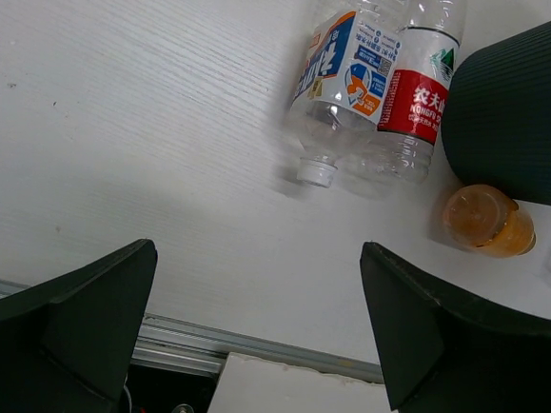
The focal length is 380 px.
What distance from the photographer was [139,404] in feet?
0.997

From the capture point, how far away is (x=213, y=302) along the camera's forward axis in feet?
1.071

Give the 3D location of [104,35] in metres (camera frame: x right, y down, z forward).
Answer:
(-0.127, -0.126, 0.272)

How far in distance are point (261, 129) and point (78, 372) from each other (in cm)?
25.9

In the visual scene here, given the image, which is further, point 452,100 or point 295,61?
point 452,100

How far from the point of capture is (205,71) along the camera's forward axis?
0.301m

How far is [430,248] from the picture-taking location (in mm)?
409

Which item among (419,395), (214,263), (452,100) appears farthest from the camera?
(452,100)

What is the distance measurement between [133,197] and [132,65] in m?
0.101

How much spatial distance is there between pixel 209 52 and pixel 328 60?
3.79 inches

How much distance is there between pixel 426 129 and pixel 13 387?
0.315 meters

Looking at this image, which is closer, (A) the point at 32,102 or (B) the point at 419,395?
(B) the point at 419,395

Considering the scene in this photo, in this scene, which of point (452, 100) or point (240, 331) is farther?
point (452, 100)

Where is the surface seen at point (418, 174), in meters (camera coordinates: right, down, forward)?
(0.122, -0.027, 0.322)

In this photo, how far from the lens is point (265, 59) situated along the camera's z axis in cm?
31.8

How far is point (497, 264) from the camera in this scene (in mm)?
451

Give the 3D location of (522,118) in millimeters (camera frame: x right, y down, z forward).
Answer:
(206, -73, 312)

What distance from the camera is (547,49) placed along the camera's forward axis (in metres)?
0.295

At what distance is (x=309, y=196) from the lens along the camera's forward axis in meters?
0.348

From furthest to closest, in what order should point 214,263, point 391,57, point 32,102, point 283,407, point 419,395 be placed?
1. point 283,407
2. point 214,263
3. point 391,57
4. point 32,102
5. point 419,395

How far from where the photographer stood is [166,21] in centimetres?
28.6

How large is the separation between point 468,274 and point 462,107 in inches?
7.60

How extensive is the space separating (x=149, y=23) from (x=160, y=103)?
0.196ft
